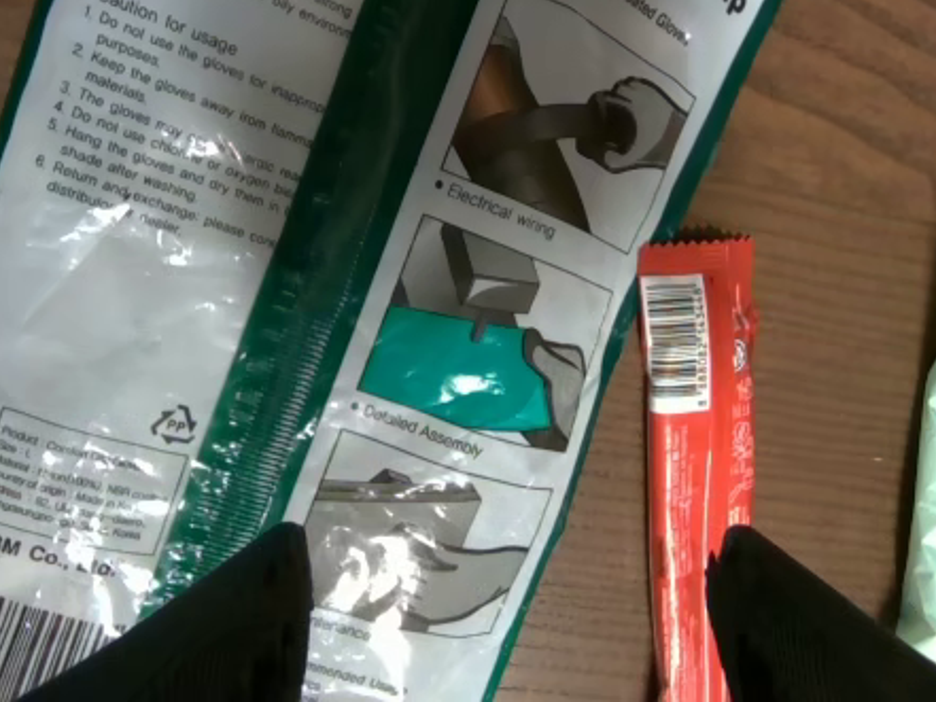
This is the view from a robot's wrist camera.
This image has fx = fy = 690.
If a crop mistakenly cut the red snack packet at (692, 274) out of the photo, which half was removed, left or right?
Right
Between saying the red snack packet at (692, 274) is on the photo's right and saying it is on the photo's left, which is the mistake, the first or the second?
The second
